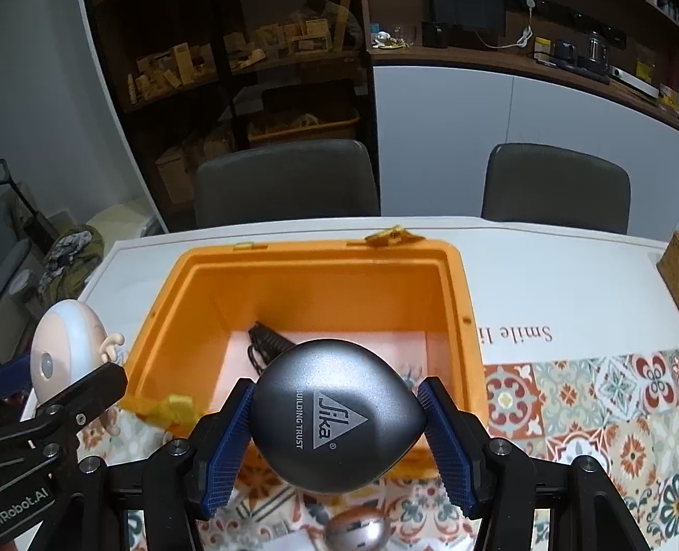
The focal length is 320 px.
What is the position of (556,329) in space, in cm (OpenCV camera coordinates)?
(30.6, 6.9, 37.2)

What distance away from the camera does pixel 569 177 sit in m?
0.493

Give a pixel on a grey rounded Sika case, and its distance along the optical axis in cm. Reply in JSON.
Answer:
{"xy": [333, 418], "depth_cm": 9.2}

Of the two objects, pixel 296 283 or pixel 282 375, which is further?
pixel 296 283

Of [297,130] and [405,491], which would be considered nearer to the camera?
[405,491]

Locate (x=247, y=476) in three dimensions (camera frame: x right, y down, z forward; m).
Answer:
(-0.101, 0.215, 0.286)

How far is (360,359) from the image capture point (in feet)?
0.339

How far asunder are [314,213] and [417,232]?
215 millimetres

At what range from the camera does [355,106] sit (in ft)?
3.521

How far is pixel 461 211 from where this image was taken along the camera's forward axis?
993mm

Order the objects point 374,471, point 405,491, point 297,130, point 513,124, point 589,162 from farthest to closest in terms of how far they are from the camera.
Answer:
point 297,130, point 513,124, point 589,162, point 405,491, point 374,471

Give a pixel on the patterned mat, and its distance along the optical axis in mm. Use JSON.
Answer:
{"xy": [593, 412], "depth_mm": 278}

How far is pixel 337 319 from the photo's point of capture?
374 millimetres

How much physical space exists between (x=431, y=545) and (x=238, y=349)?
12.90 inches

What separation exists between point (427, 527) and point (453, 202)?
926 millimetres

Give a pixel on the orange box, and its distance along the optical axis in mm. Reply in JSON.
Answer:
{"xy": [312, 261], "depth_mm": 317}

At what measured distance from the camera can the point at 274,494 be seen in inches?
10.71

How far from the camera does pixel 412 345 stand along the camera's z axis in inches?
14.51

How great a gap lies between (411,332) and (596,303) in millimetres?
326

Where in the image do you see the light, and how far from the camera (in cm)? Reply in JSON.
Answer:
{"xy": [65, 350], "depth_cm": 10.6}

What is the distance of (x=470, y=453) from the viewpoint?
0.230ft
